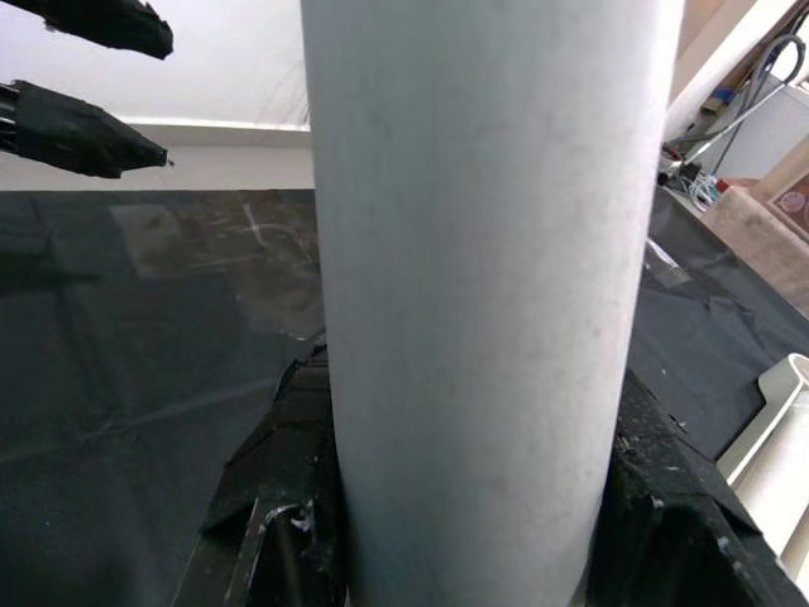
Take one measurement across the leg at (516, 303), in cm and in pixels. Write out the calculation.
Real size ~ 3.4 cm
Edge pixels: (325, 303), (635, 303)
Size in pixels = 635 - 325 = 310 px
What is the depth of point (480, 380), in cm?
5.1
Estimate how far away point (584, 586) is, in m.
0.07
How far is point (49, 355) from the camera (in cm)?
23.0
